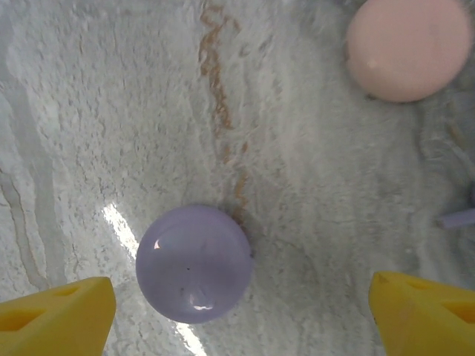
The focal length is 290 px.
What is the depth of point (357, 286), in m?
0.131
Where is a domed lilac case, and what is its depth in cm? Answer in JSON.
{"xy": [194, 263], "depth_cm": 11.8}
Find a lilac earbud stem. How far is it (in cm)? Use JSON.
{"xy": [456, 218], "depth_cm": 12.7}
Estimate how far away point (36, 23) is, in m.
0.147
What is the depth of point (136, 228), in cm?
13.9
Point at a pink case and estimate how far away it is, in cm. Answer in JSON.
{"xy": [409, 48], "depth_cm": 11.7}
